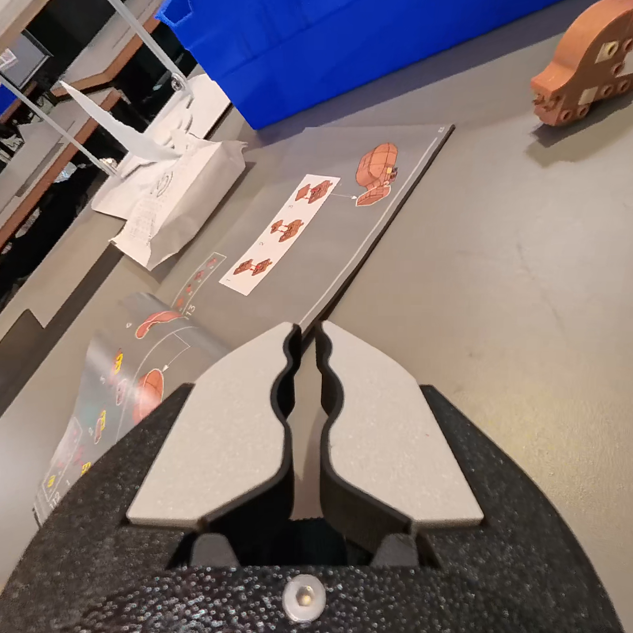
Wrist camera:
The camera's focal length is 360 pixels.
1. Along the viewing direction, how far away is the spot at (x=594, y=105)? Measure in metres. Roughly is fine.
That's 0.19 metres.
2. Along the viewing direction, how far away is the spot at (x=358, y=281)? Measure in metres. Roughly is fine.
That's 0.20 metres.
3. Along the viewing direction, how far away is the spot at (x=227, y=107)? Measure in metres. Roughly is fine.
That's 0.41 metres.
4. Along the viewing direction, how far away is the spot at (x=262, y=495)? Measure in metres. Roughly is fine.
That's 0.06 metres.
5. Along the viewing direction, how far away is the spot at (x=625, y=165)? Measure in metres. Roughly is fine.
That's 0.16 metres.
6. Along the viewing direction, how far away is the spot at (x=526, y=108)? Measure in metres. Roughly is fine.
That's 0.21 metres.
